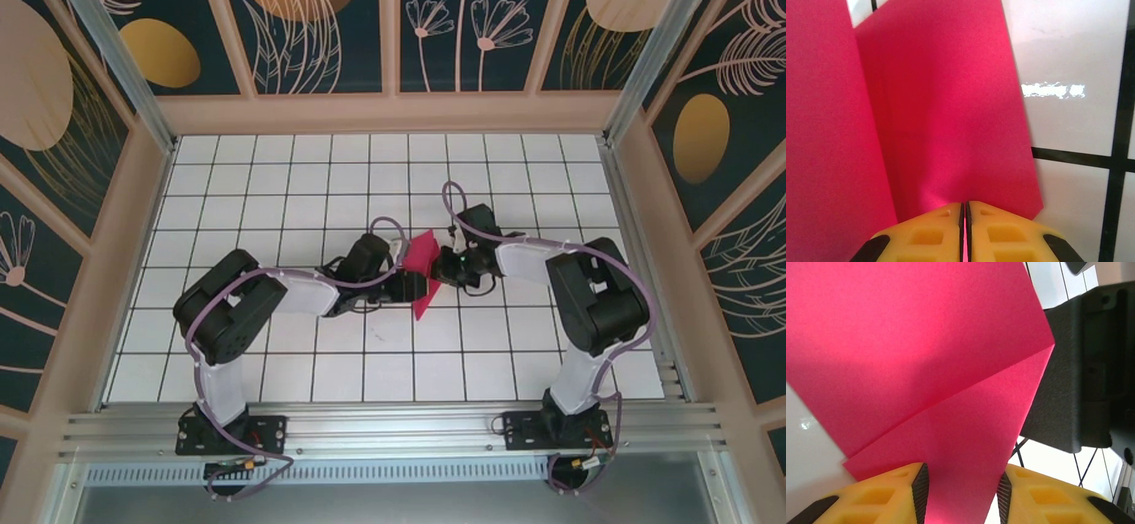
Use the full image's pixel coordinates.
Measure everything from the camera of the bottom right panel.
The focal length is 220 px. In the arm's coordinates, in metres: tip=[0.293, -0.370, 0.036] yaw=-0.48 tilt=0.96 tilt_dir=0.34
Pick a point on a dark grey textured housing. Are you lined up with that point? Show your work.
Dark grey textured housing: pixel (1080, 371)
Where the gripper would land if it went straight down: (962, 473)
Error right in the picture: about 0.020 m
Error up in the picture: about 0.041 m
Picture right, in the arm's axes = (cos(yaw), sin(yaw)) = (cos(-0.48), sin(-0.48)) = (0.887, -0.462)
Picture up, in the arm's axes = (-sin(yaw), cos(yaw)) = (0.462, 0.887)
Move = error right * picture right + error up * picture up = 0.020 * (0.887, -0.462) + 0.041 * (0.462, 0.887) = (0.037, 0.027) m
Goal = tip + move = (0.293, -0.370) + (0.037, 0.027) = (0.330, -0.343) m
Length of the move = sqrt(0.037^2 + 0.027^2) = 0.046 m
Lined up (within 0.02 m)? 0.046 >= 0.02, so no
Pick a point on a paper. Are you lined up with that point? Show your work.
Paper: pixel (922, 344)
Where the gripper would land if it went straight down: (962, 473)
Error right in the picture: about -0.029 m
Error up in the picture: about 0.048 m
Picture right, in the arm's axes = (cos(yaw), sin(yaw)) = (cos(-0.48), sin(-0.48)) = (0.887, -0.462)
Picture up, in the arm's axes = (-sin(yaw), cos(yaw)) = (0.462, 0.887)
Move = error right * picture right + error up * picture up = -0.029 * (0.887, -0.462) + 0.048 * (0.462, 0.887) = (-0.004, 0.056) m
Goal = tip + move = (0.293, -0.370) + (-0.004, 0.056) = (0.289, -0.314) m
Length of the move = sqrt((-0.004)^2 + 0.056^2) = 0.056 m
Lined up (within 0.02 m)? 0.056 >= 0.02, so no
